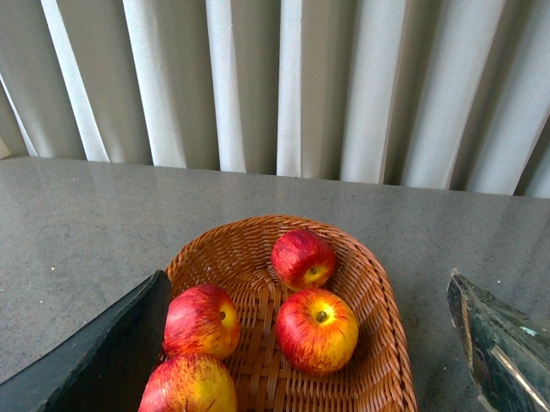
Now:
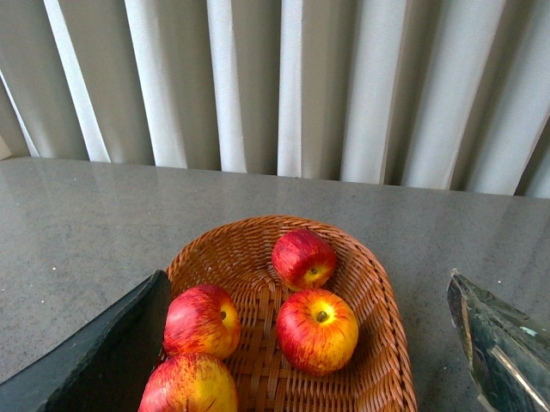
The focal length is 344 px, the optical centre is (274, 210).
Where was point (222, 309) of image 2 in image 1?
[221, 309]
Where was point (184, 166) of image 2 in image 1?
[183, 166]
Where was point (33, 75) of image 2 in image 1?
[31, 75]
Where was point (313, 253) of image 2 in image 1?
[312, 253]
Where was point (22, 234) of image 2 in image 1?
[21, 234]
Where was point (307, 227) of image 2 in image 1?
[306, 227]
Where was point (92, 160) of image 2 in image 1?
[90, 159]
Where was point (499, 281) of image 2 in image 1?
[499, 281]
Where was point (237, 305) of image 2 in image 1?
[236, 305]
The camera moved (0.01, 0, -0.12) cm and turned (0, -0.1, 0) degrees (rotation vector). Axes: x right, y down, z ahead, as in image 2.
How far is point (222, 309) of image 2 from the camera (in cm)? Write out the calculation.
Same point in image 1: (221, 309)
Lens distortion: small
Corrected for the turn = (221, 309) rotated by (0, 0.1, 0) degrees = (222, 309)
Parallax in x = 222 − 222 = 0 px, too small to triangulate
Depth by eye ≈ 30.4 cm
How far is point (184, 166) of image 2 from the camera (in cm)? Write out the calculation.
Same point in image 1: (183, 166)
Lens distortion: small
Corrected for the turn = (183, 166) rotated by (0, 0.1, 0) degrees = (184, 166)
Parallax in x = 184 − 184 = 0 px, too small to triangulate
Depth by eye ≈ 72.3 cm
